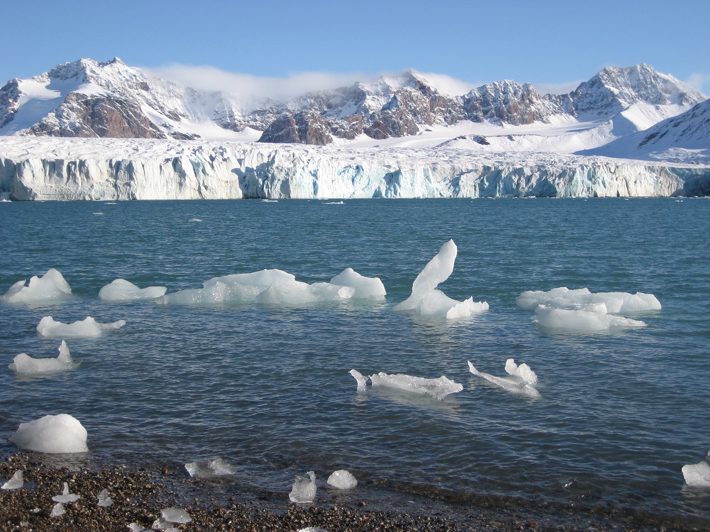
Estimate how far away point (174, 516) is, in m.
5.496
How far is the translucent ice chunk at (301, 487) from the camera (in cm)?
591.0
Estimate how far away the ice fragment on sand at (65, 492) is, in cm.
577.3
